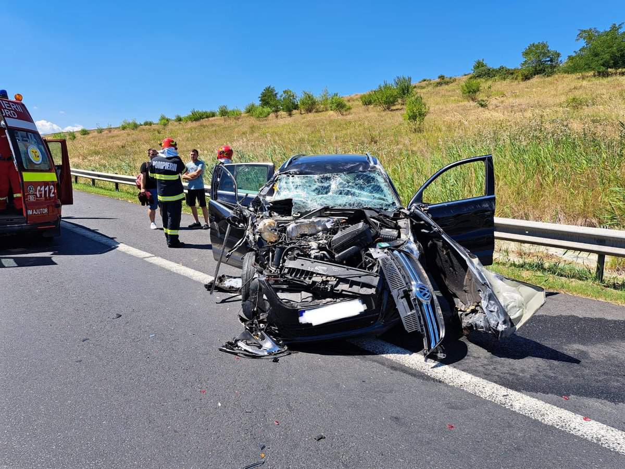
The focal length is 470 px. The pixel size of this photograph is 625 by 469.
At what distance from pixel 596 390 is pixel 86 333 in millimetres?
4183

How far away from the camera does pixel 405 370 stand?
11.4 ft

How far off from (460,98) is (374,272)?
36171 mm

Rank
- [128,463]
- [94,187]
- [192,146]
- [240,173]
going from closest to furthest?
1. [128,463]
2. [240,173]
3. [94,187]
4. [192,146]

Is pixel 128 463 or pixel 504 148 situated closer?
pixel 128 463

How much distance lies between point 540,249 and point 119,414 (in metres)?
6.21

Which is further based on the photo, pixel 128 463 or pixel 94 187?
pixel 94 187

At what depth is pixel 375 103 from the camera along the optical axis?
39.9 meters

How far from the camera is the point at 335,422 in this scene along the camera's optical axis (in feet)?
9.29

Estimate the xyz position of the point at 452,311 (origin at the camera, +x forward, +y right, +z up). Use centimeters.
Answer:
(410, 123, -68)

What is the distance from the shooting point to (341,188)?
5.73 metres

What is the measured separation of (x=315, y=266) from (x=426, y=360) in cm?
114

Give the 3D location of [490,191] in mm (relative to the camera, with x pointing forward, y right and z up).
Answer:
(5027, 1922, 463)

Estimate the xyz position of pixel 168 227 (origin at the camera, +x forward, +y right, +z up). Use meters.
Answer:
(7.84, -2.42, 0.11)

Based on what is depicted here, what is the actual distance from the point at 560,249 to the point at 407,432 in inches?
209

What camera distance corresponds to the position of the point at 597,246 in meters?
5.38

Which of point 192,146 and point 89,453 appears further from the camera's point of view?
point 192,146

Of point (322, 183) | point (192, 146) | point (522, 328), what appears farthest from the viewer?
point (192, 146)

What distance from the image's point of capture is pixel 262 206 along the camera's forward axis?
17.7 feet

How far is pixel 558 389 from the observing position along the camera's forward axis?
3.17 metres

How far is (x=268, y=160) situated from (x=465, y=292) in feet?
40.4

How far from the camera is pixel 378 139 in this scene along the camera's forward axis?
17641 mm

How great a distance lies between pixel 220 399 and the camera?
10.2 ft
